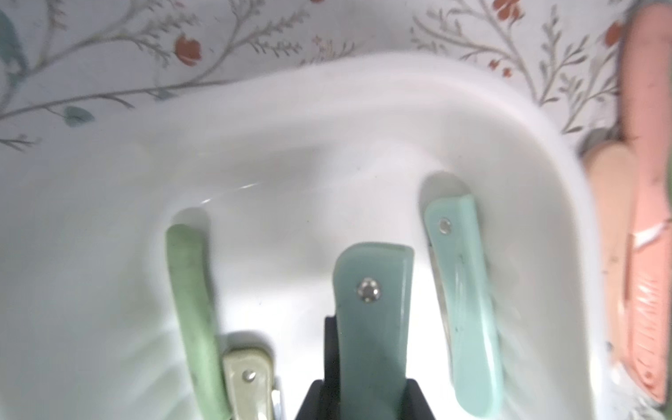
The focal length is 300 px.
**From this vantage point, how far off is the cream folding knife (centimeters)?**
14.0 cm

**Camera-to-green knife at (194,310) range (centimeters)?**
13.7 cm

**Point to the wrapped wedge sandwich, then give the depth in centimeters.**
no wrapped wedge sandwich visible

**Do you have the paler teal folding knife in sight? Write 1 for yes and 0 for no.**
1

